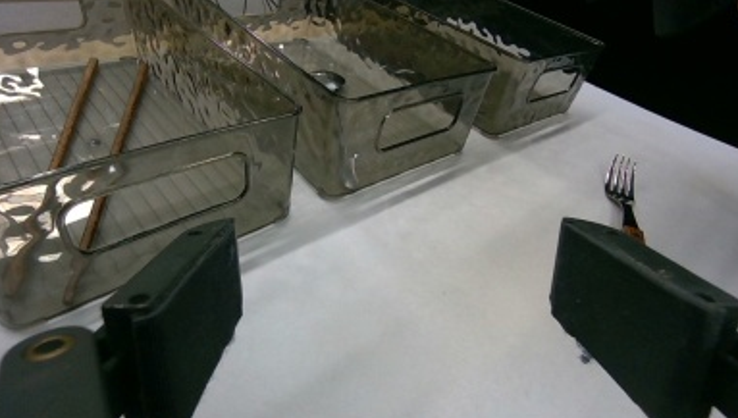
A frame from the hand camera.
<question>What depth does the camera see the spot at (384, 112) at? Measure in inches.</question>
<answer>Roughly 10.3 in.</answer>
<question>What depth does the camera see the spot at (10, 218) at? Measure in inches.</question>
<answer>Roughly 5.8 in.</answer>
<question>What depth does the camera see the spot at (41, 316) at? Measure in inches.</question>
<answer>Roughly 7.1 in.</answer>
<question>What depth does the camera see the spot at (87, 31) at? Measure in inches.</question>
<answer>Roughly 13.8 in.</answer>
